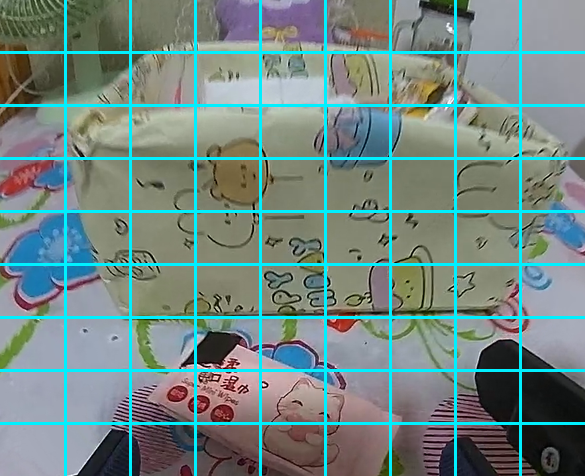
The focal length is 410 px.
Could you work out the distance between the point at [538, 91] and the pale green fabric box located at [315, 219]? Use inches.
28.5
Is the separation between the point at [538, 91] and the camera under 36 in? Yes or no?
yes
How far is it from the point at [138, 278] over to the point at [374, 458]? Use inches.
4.6
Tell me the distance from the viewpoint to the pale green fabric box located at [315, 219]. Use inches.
6.0
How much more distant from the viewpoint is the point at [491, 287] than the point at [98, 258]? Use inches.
1.1
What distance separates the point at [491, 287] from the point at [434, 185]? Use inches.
2.8
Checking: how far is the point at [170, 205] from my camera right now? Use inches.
5.5
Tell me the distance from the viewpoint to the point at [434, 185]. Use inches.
5.8
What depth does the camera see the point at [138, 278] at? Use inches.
6.4
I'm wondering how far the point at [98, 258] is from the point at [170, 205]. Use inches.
1.7
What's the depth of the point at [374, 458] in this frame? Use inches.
5.0
